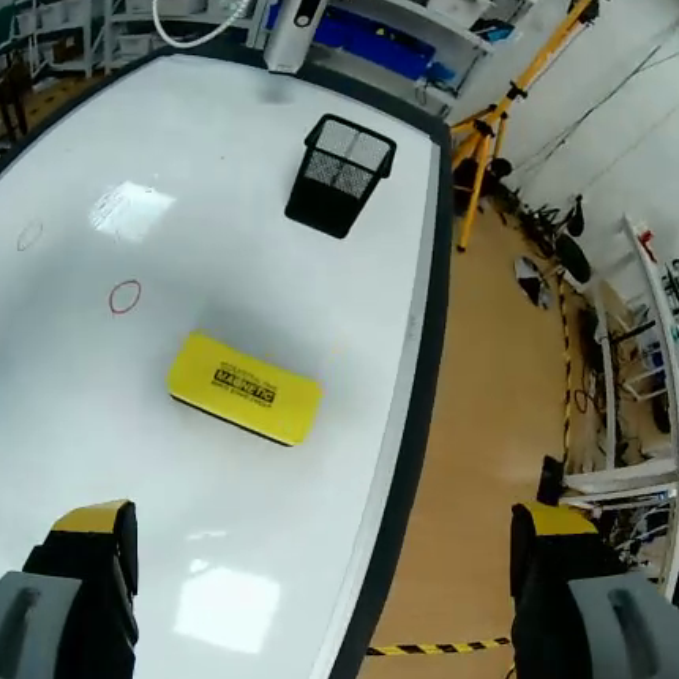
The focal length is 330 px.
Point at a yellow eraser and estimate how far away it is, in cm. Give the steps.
Pixel: (223, 381)
Edge pixels: (175, 361), (314, 419)
Span in the image = sqrt((314 - 175)^2 + (419 - 361)^2) = 151 px
True span: about 10.9 cm
Distance from the camera = focal length * true span / span in the image = 330 * 10.9 / 151 = 23.8 cm
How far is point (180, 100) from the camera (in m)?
0.350
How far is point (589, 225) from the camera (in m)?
1.909
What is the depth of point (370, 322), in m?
0.312
